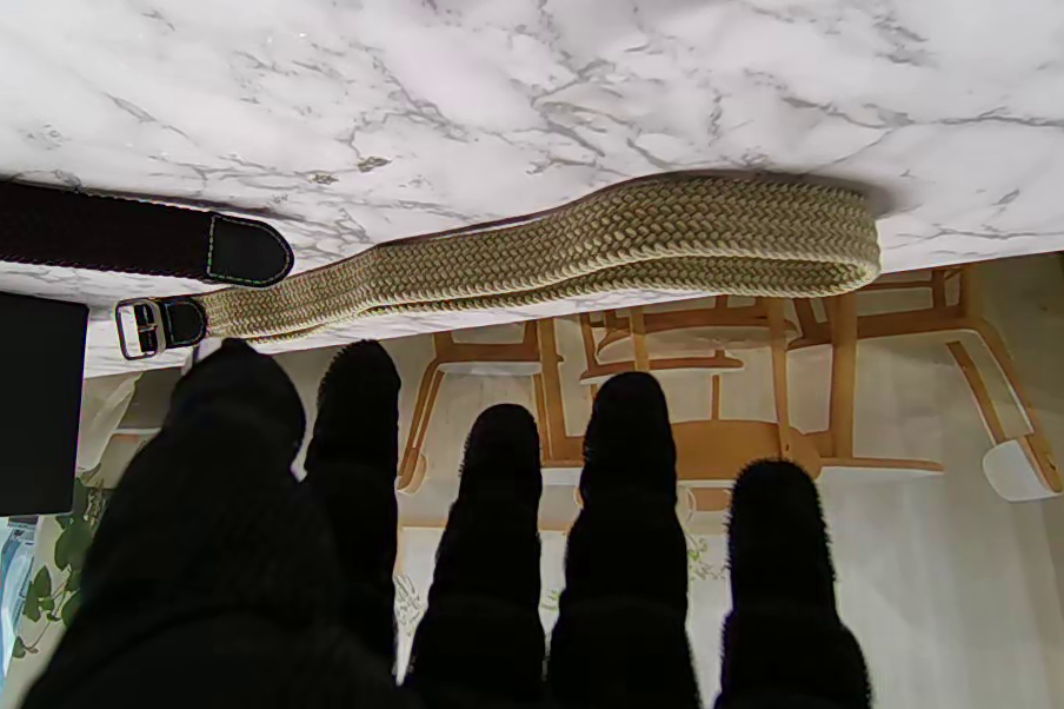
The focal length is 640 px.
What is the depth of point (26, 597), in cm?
97.9
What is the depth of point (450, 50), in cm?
17.5
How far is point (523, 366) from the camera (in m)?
0.702
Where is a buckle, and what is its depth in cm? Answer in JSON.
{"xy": [144, 335], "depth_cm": 44.7}
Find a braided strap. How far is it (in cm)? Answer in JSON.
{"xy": [704, 232], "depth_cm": 24.7}
